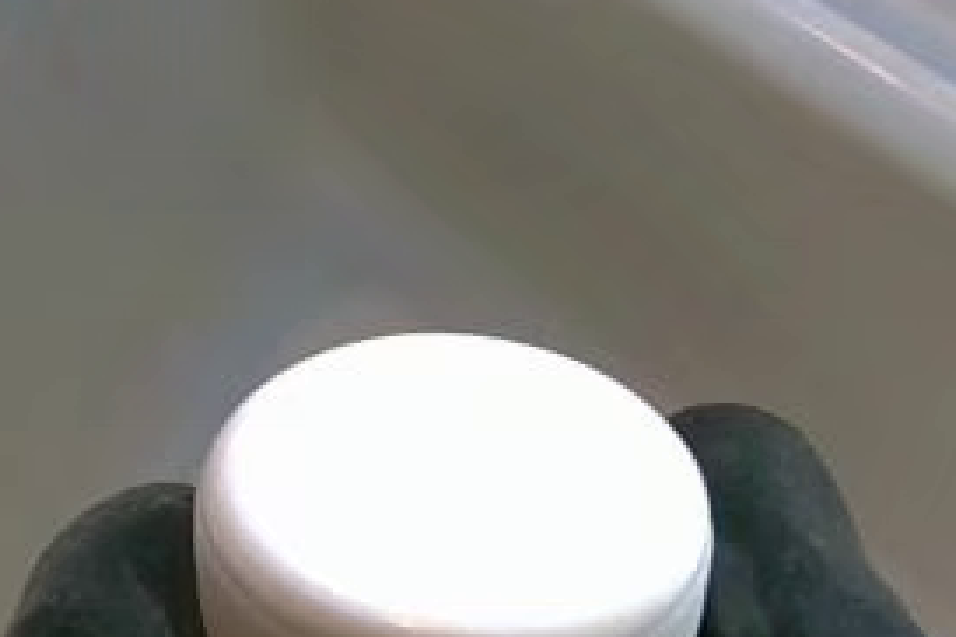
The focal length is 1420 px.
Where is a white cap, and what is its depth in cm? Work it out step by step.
Location: (449, 523)
Endpoints: (204, 607), (702, 607)
Apparent span = 702 − 204 = 498 px
Actual span ≈ 2.5 cm
Depth = focal length × actual span ÷ apparent span = 1420 × 2.5 ÷ 498 = 7.1 cm
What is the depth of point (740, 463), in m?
0.083
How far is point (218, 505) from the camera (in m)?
0.075
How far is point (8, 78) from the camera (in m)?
0.167
